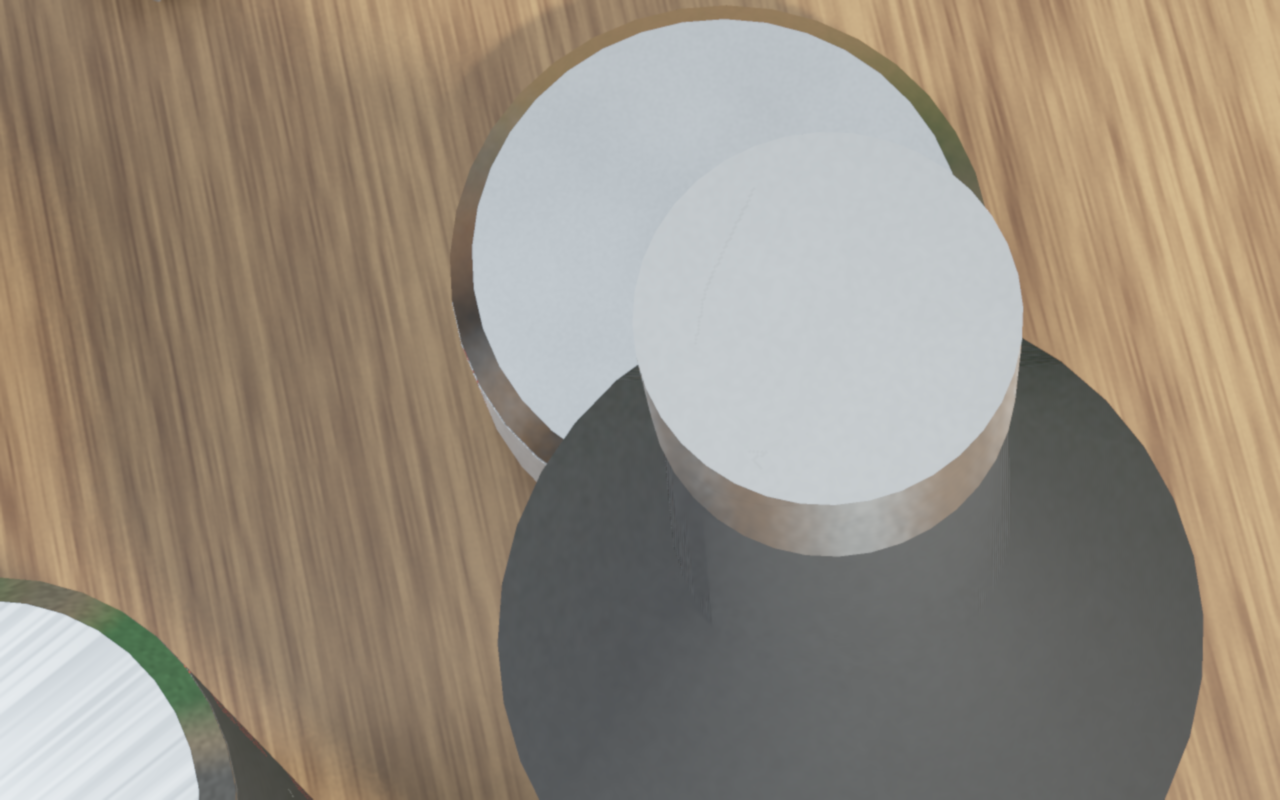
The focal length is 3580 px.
Q: i need the depth for the point at x=807, y=399
A: 10.8 inches.
Q: From this vantage point, how far off is the bottle at x=846, y=522?
A: 10.9 inches.
Q: The point at x=894, y=647 or the point at x=386, y=776: which one is nearer the camera?
A: The point at x=894, y=647.
Q: Compared to the point at x=754, y=191, how much farther from the lens is the point at x=568, y=197?
A: 11.1 inches.
Q: Estimate how far from the lens the point at x=894, y=149 is.
A: 11.0 inches.
Q: Looking at this photo, what's the depth of the point at x=740, y=55?
A: 22.3 inches.
Q: What is the distance between the point at x=740, y=55 and the point at x=568, y=197, measured point to point?
A: 1.4 inches.
